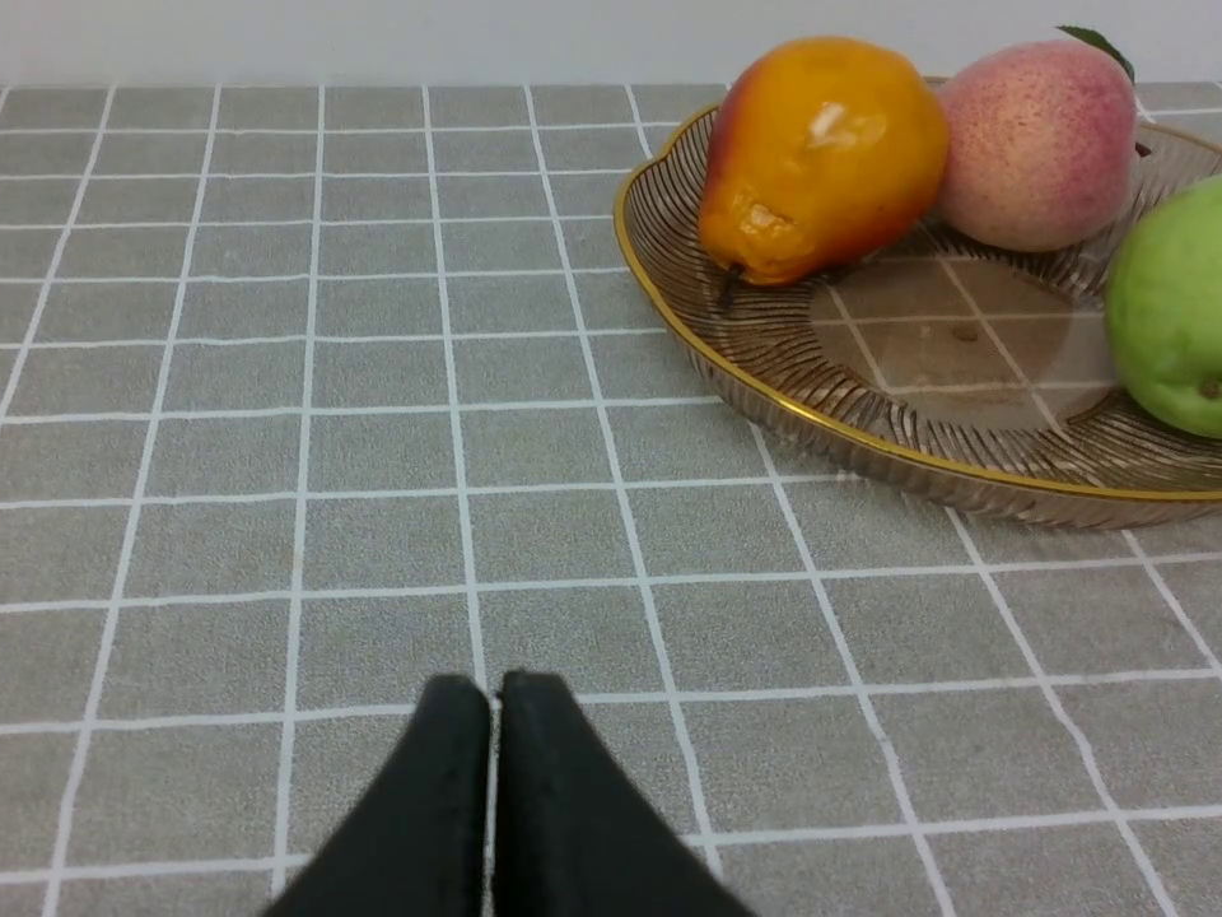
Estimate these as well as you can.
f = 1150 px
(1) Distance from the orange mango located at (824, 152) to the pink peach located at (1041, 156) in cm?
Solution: 8.1
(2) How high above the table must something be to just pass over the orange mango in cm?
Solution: 7.4
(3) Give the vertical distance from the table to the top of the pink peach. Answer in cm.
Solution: 7.2
